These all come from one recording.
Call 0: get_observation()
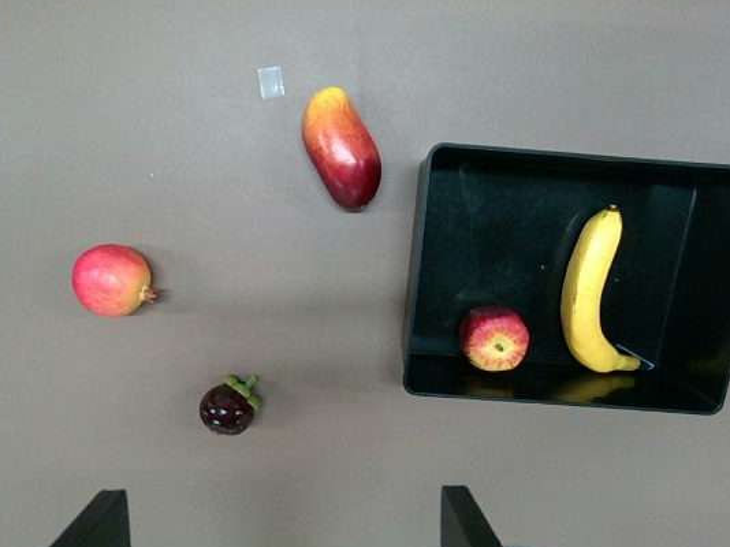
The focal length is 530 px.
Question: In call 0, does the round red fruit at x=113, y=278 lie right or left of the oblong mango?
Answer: Left.

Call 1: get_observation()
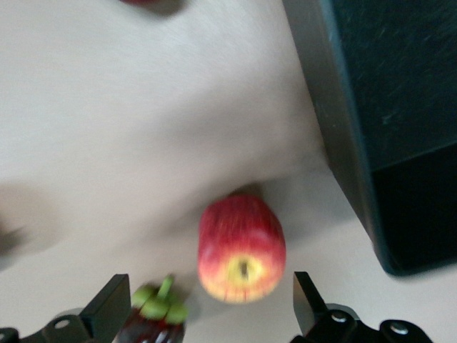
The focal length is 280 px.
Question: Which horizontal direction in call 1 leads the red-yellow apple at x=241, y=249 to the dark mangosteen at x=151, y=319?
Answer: Left.

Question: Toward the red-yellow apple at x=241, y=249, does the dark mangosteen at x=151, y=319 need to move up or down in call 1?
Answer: Up.

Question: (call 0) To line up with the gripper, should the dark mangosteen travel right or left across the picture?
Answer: Right.

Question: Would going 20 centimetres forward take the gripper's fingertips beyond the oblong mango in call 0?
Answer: No.

